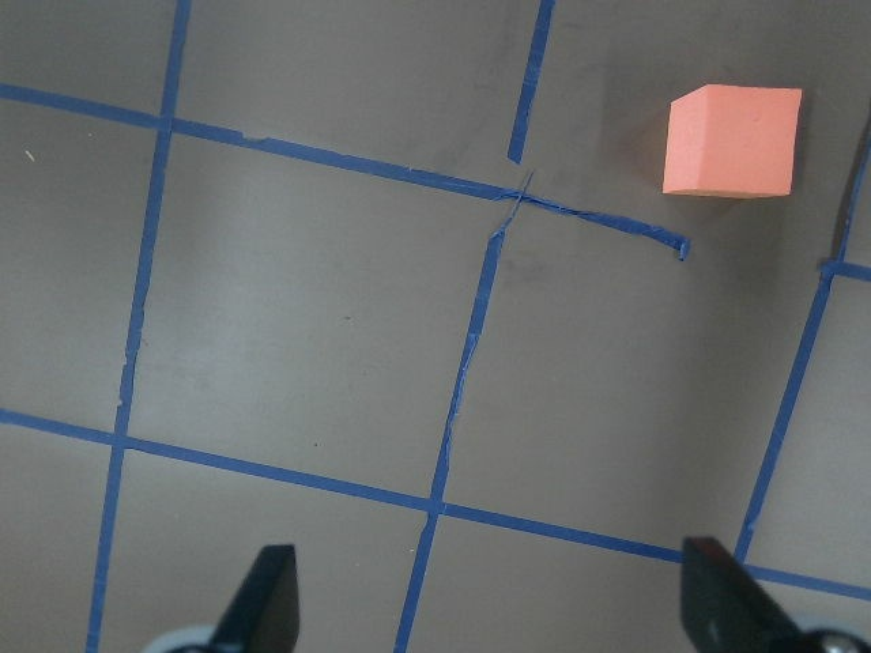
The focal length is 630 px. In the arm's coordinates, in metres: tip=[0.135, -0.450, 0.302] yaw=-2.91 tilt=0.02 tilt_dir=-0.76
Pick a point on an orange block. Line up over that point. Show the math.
Orange block: at (730, 132)
Going straight down, the gripper lands at: (462, 369)
Offset right in the image ≈ 0.162 m
Offset up in the image ≈ 0.152 m
Image right, in the arm's axes = (cos(yaw), sin(yaw)) = (cos(-2.91), sin(-2.91)) = (-0.973, -0.230)
Image up, in the arm's axes = (-sin(yaw), cos(yaw)) = (0.230, -0.973)
Move = offset right × image right + offset up × image up = 0.162 × (-0.973, -0.230) + 0.152 × (0.230, -0.973) = (-0.123, -0.185) m
Target = tip + move = (0.135, -0.450) + (-0.123, -0.185) = (0.012, -0.635) m
Length of the move = √((-0.123)² + (-0.185)²) = 0.222 m
Lined up already (within 0.02 m)? 0.222 ≥ 0.02, so no
